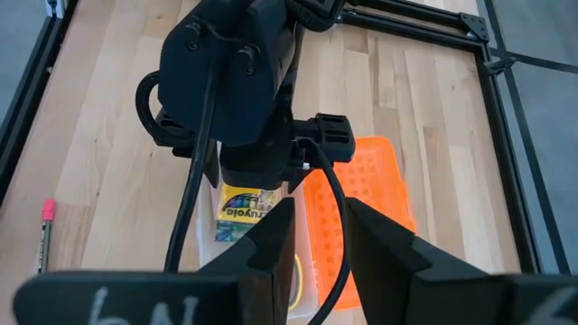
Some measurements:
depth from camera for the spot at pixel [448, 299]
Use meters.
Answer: 0.048
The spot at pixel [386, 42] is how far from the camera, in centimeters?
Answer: 55.3
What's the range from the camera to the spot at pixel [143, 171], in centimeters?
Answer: 37.8
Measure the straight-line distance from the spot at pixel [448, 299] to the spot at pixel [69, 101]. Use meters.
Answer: 0.475
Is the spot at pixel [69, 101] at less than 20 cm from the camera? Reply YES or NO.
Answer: NO
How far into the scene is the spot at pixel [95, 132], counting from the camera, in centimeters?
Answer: 38.0
